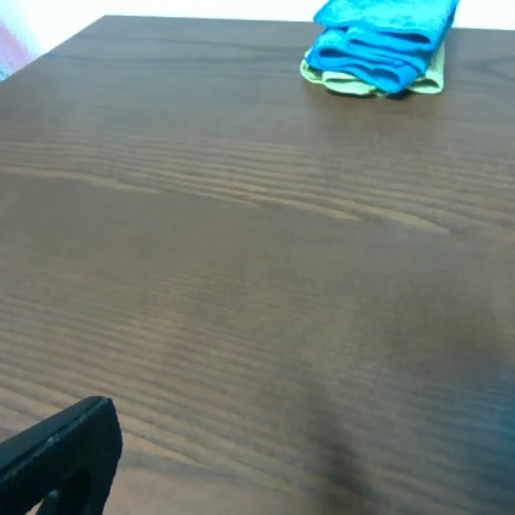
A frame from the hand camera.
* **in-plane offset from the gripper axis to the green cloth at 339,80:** Right 0.01m and up 0.03m
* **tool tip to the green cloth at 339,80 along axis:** 0.39m
